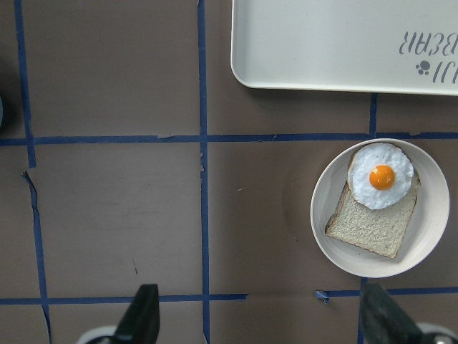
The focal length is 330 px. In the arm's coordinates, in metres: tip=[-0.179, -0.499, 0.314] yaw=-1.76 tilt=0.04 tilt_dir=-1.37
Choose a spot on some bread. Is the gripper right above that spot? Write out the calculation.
Bread: at (376, 231)
Spot straight below the gripper: (232, 192)
Error right in the picture ≈ 0.203 m
Error up in the picture ≈ -0.059 m
Picture right, in the arm's axes = (cos(yaw), sin(yaw)) = (cos(-1.76), sin(-1.76)) = (-0.188, -0.982)
Picture up, in the arm's axes = (-sin(yaw), cos(yaw)) = (0.982, -0.188)
Move = error right · picture right + error up · picture up = 0.203 · (-0.188, -0.982) + (-0.059) · (0.982, -0.188) = (-0.096, -0.188) m
New position = tip + move = (-0.179, -0.499) + (-0.096, -0.188) = (-0.275, -0.687) m
Distance to move = √((-0.096)² + (-0.188)²) = 0.211 m
Lined up (within 0.02 m)? 0.211 ≥ 0.02, so no
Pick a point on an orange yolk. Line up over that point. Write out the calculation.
Orange yolk: at (382, 177)
Spot straight below the gripper: (232, 192)
Error right in the picture ≈ 0.200 m
Error up in the picture ≈ 0.021 m
Picture right, in the arm's axes = (cos(yaw), sin(yaw)) = (cos(-1.76), sin(-1.76)) = (-0.188, -0.982)
Picture up, in the arm's axes = (-sin(yaw), cos(yaw)) = (0.982, -0.188)
Move = error right · picture right + error up · picture up = 0.200 · (-0.188, -0.982) + 0.021 · (0.982, -0.188) = (-0.017, -0.200) m
New position = tip + move = (-0.179, -0.499) + (-0.017, -0.200) = (-0.196, -0.699) m
Distance to move = √((-0.017)² + (-0.200)²) = 0.201 m
Lined up before the move (within 0.02 m)? 0.201 ≥ 0.02, so no
